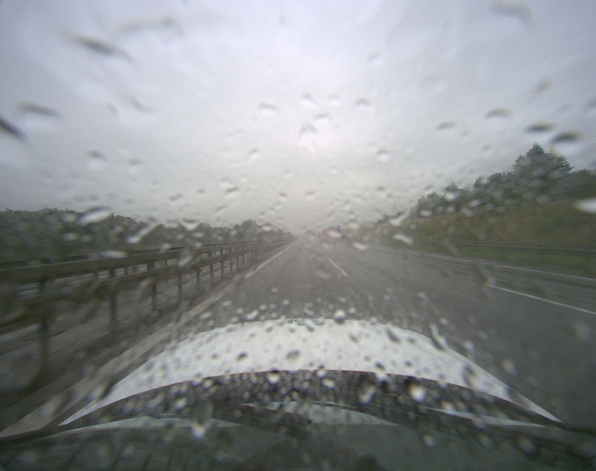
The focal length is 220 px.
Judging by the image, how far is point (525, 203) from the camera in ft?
63.7

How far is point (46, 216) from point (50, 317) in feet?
118

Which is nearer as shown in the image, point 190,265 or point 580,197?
point 190,265

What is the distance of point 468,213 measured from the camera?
27179 mm

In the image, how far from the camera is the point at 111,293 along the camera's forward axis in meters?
4.55

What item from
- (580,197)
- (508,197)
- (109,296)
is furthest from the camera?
(508,197)

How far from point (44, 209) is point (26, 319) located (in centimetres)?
3593

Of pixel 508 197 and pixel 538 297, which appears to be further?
pixel 508 197

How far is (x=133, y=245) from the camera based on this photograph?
37.6 meters

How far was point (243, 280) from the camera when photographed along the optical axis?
7852 mm

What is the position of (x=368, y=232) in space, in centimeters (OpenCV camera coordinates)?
(1022, -19, 3461)

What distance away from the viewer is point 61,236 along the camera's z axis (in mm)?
26653

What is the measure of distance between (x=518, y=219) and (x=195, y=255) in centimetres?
2561

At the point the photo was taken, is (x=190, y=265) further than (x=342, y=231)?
No

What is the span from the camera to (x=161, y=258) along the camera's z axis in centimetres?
648

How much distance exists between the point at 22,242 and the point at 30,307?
31.8 m

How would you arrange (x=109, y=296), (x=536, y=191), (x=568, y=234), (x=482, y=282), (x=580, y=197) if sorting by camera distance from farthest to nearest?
(x=536, y=191) > (x=580, y=197) > (x=568, y=234) > (x=482, y=282) > (x=109, y=296)

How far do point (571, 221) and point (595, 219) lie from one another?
144 cm

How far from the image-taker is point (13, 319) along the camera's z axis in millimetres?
3052

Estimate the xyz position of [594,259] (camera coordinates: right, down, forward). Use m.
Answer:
(13.32, 1.12, 10.18)

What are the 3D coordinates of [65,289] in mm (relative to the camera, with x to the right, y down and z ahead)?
(-3911, 902, 3684)

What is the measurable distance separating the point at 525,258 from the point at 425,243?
9.86 metres

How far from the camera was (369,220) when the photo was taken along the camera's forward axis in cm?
3453
